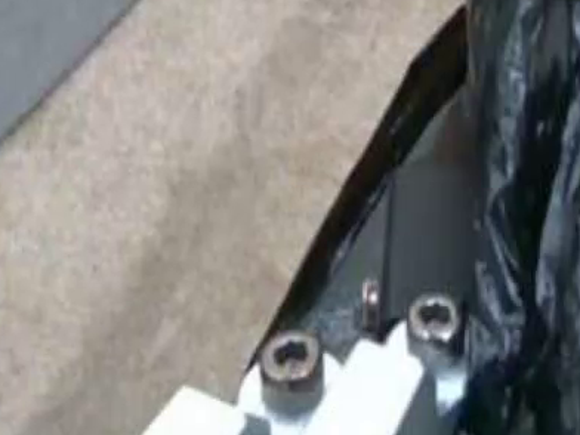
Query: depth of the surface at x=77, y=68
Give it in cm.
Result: Its depth is about 64.4 cm.
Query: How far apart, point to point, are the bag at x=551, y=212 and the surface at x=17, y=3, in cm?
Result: Straight line: 52.8 cm.
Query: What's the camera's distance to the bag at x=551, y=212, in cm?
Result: Maybe 9.6 cm.
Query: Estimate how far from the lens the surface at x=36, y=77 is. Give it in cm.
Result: Roughly 60.4 cm.
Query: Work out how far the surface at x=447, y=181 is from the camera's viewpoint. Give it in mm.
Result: 116 mm or so.
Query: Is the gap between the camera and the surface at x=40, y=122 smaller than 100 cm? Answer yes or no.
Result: Yes.
